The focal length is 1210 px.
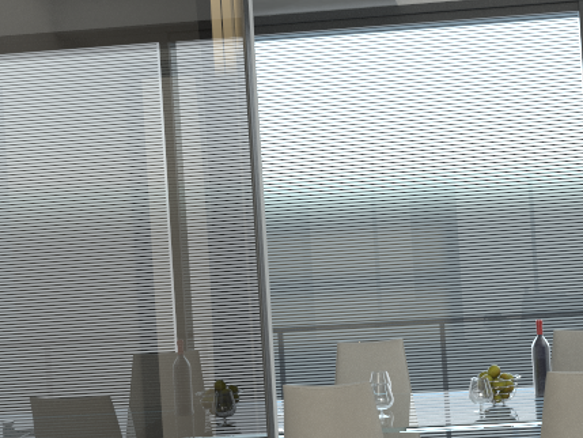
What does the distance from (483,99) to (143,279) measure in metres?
4.53

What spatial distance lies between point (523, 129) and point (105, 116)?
4.63 metres

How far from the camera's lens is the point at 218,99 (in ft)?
9.39

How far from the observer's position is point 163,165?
7.79 feet

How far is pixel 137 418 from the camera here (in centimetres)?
211

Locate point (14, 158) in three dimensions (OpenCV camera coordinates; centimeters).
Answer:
(-37, -8, 166)

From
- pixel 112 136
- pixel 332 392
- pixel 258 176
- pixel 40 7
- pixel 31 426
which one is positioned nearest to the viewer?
pixel 31 426

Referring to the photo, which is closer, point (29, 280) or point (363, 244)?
point (29, 280)

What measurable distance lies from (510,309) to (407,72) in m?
1.40

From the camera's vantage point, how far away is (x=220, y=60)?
2.92m

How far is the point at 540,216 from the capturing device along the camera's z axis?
21.0ft

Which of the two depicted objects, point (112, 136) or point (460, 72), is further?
point (460, 72)

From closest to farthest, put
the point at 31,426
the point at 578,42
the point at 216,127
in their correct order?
1. the point at 31,426
2. the point at 216,127
3. the point at 578,42

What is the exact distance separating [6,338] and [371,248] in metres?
5.02

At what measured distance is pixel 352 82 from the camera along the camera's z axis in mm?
6594

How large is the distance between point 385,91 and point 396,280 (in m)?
1.03

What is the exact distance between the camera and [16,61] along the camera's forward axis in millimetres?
1693

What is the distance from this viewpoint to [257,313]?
3.15 meters

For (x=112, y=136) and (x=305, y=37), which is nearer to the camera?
(x=112, y=136)

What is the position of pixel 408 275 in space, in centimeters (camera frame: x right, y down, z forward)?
(64, 31, 653)

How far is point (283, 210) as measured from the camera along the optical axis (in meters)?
6.63

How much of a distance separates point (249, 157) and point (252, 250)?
248 mm

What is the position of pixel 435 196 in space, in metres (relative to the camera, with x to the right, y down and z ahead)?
(0.78, -0.12, 6.49)
